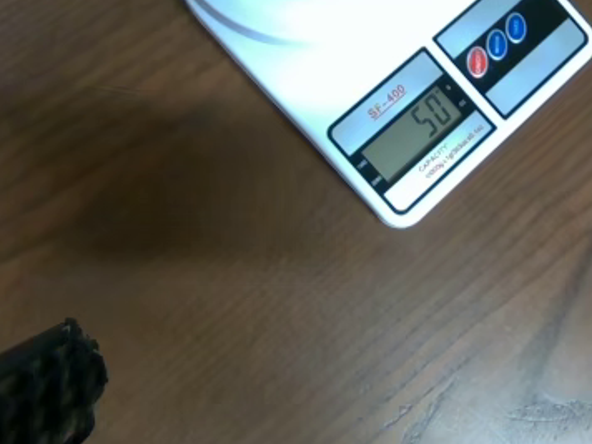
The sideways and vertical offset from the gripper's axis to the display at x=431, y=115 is 3.7cm right and 2.1cm down.
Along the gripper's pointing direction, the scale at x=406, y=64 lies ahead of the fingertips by 19.5cm.
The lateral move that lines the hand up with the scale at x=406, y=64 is 2.5cm right.
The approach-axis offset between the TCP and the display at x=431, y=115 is 18.2cm.
